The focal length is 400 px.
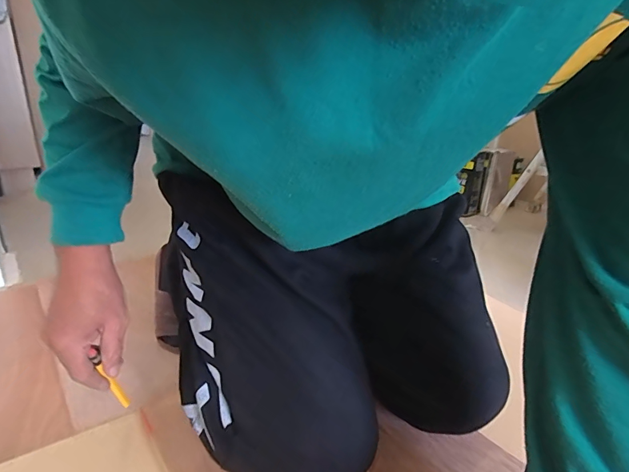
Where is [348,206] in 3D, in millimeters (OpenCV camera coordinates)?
(21, -19, 253)

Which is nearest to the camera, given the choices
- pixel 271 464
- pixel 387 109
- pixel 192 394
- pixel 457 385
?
pixel 387 109

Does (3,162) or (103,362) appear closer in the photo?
(103,362)

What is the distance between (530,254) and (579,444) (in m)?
1.28

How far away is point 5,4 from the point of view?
151.4 cm

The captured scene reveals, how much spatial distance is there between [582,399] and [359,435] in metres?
0.19

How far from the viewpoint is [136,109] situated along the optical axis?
0.20 metres

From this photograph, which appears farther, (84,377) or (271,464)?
(84,377)

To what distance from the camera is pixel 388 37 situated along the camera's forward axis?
0.18 metres

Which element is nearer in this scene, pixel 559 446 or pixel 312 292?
pixel 559 446

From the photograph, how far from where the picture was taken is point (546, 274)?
286 millimetres

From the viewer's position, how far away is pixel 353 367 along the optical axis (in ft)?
1.22

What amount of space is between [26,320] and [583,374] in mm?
831

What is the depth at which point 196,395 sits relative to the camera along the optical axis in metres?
0.38

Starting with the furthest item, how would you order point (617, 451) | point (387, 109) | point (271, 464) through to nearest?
point (271, 464), point (617, 451), point (387, 109)

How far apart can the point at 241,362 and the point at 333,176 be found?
8.81 inches

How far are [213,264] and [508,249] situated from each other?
51.32 inches

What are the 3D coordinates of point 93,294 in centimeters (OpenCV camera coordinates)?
(-22.2, 5.8, 39.1)

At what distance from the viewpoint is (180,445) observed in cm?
43.0

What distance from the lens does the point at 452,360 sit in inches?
17.46

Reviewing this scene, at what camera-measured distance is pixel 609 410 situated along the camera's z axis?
8.99 inches

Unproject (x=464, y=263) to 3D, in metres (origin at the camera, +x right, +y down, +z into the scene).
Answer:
(0.174, 0.032, 0.464)

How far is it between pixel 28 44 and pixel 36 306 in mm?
1669
